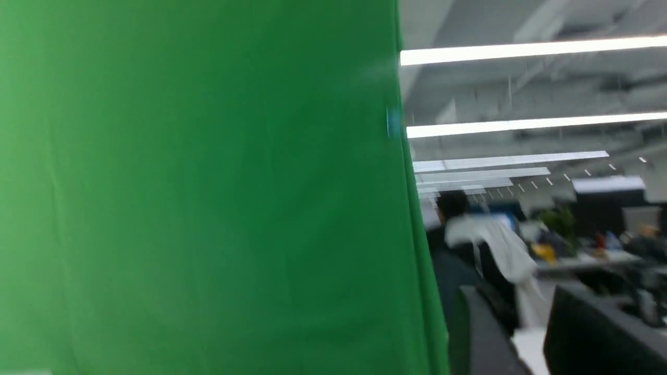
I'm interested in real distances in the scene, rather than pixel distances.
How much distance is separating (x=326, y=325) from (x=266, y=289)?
10.0 cm

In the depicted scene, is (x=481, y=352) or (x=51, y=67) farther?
(x=51, y=67)

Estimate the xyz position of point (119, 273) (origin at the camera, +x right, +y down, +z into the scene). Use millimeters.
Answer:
(-321, 111, 681)

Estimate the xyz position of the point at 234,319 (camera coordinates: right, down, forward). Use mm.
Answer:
(-155, 176, 675)

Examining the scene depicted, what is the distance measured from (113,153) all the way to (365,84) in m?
0.363

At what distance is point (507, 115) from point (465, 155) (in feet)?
2.009

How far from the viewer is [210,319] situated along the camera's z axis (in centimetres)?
67.7

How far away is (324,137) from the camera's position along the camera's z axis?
641 mm

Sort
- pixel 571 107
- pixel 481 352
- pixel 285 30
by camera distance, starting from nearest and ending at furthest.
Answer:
pixel 481 352, pixel 285 30, pixel 571 107

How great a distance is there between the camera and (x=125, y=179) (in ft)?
2.186

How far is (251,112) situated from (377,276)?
11.18 inches

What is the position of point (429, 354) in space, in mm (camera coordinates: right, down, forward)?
(122, 225, 670)

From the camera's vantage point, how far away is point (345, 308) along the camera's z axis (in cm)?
66.2

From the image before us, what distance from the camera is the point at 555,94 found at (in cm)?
475.1

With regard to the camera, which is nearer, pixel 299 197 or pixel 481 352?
pixel 481 352

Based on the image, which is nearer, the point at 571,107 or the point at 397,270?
the point at 397,270

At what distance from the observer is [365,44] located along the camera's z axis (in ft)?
2.054

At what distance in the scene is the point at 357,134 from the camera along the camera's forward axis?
2.092ft

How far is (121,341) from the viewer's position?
68.9cm

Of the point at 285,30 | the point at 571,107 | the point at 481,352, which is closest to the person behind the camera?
the point at 481,352

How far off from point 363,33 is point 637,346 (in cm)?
59.1

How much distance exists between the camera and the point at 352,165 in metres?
0.643

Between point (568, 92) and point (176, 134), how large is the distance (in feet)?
15.911
